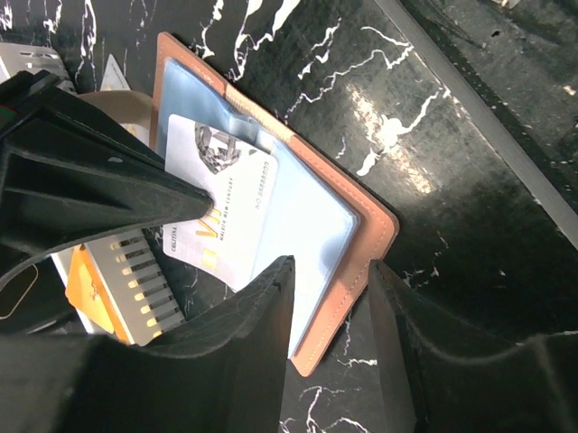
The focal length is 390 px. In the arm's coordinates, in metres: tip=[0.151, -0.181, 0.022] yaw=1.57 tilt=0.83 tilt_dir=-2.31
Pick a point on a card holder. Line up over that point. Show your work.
Card holder: at (373, 230)
Going straight down, the gripper lands at: (342, 259)
Gap right in the image: about 0.012 m
Gap up in the image: about 0.015 m
Image right, in the arm's axes = (cos(yaw), sin(yaw)) = (cos(1.57), sin(1.57)) = (0.001, 1.000)
Image up, in the arm's axes = (-sin(yaw), cos(yaw)) = (-1.000, 0.001)
Move = gap right * image right + gap up * image up = 0.012 * (0.001, 1.000) + 0.015 * (-1.000, 0.001) = (-0.015, 0.012) m
New position = tip + move = (0.151, -0.181) + (-0.015, 0.012) = (0.136, -0.169) m
Distance to move = sqrt((-0.015)^2 + 0.012^2) = 0.019 m
Lined up before the move (within 0.02 m)? 0.019 < 0.02, so yes
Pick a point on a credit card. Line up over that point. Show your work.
Credit card: at (224, 166)
Going straight down, the gripper lands at: (342, 259)
Gap right in the image: about -0.062 m
Gap up in the image: about 0.030 m
Image right, in the arm's axes = (cos(yaw), sin(yaw)) = (cos(1.57), sin(1.57)) = (0.001, 1.000)
Image up, in the arm's axes = (-sin(yaw), cos(yaw)) = (-1.000, 0.001)
Move = gap right * image right + gap up * image up = -0.062 * (0.001, 1.000) + 0.030 * (-1.000, 0.001) = (-0.030, -0.062) m
New position = tip + move = (0.151, -0.181) + (-0.030, -0.062) = (0.121, -0.243) m
Distance to move = sqrt((-0.030)^2 + (-0.062)^2) = 0.069 m
Lined up before the move (within 0.02 m)? 0.069 >= 0.02, so no
